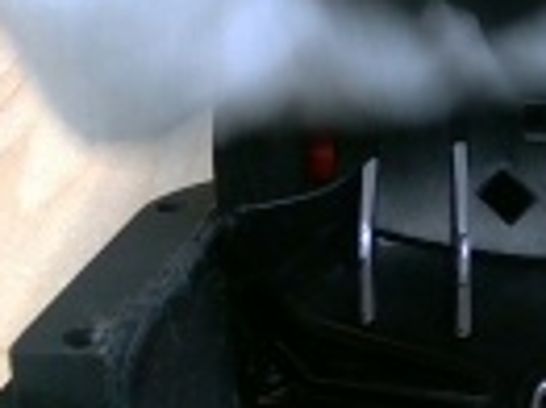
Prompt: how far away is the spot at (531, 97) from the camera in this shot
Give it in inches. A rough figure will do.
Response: 3 in.

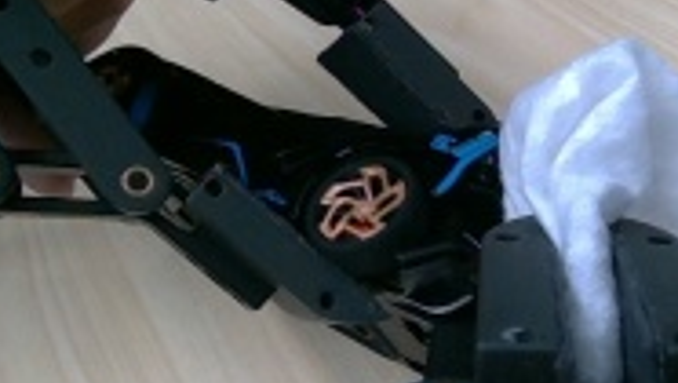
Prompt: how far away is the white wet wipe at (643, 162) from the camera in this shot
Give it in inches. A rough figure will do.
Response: 4 in.

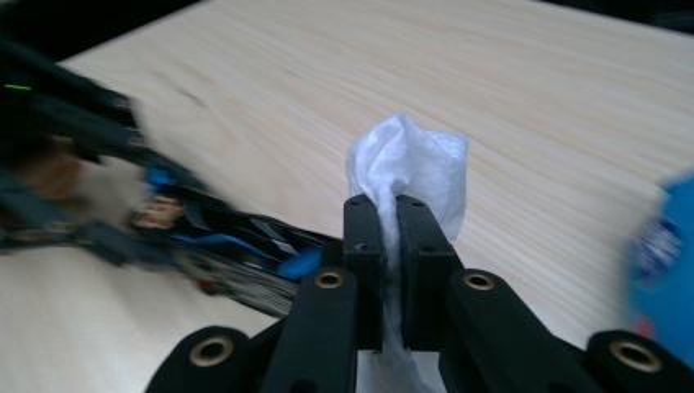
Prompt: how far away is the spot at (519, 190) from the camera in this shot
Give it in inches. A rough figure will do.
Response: 9 in.

